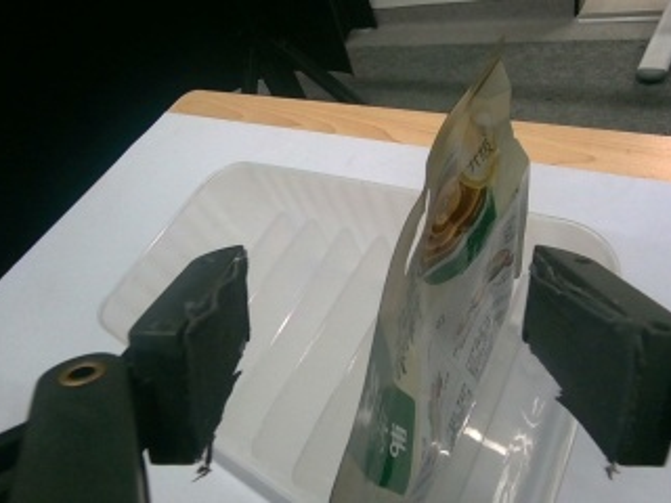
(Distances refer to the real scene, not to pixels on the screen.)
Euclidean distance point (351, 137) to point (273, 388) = 24.3 centimeters
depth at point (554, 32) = 146.1 centimeters
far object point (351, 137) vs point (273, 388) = point (351, 137)
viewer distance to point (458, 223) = 13.5 centimeters
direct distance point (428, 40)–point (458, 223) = 175.6 centimeters
